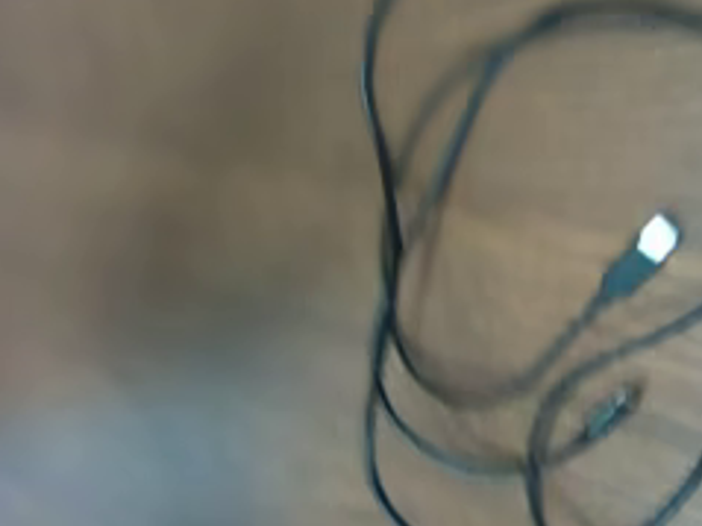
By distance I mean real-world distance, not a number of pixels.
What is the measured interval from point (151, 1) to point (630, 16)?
1.122 feet

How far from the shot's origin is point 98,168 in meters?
0.687

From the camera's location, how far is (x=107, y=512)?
2.411ft

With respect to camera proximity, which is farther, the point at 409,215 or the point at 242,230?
the point at 242,230

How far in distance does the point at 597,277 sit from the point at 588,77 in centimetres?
8.6

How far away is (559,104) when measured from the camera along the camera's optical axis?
16.11 inches

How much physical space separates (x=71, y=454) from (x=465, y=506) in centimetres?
38.3

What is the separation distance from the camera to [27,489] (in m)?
0.821

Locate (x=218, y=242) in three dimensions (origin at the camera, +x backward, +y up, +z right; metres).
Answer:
(-0.600, 0.012, -0.075)

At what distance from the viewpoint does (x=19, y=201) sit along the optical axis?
773 millimetres

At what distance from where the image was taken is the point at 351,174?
510 millimetres

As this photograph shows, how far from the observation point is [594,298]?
406 mm

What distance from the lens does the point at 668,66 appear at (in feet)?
1.208

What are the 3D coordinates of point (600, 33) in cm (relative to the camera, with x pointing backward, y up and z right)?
(-39.0, 9.7, 10.5)

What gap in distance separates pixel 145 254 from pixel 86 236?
7.2 cm

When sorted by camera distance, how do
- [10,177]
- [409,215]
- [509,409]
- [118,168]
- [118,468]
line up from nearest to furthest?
[509,409]
[409,215]
[118,168]
[118,468]
[10,177]

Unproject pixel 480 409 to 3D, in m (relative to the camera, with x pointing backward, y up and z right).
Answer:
(-0.463, -0.072, 0.064)

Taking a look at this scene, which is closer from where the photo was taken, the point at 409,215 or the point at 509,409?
the point at 509,409

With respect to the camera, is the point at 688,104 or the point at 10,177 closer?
the point at 688,104

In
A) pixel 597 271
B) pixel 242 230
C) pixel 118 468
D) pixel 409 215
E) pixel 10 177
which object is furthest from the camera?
pixel 10 177

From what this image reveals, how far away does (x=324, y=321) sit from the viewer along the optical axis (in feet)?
1.765

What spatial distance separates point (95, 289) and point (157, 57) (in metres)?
0.177

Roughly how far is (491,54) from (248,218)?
0.659ft
